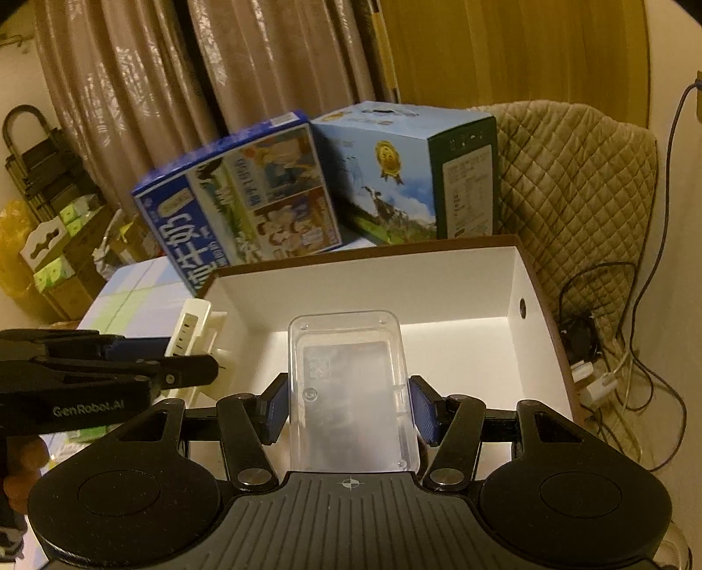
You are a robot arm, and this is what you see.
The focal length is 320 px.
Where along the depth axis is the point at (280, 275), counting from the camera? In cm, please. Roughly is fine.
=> 36 cm
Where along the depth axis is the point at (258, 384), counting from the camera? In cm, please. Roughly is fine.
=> 38 cm
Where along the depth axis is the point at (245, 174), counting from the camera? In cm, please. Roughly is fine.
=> 43 cm
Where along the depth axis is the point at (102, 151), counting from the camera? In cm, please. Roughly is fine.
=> 135 cm
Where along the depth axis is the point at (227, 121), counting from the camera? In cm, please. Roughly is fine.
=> 127 cm
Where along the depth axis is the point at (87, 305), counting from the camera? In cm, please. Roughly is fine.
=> 109 cm
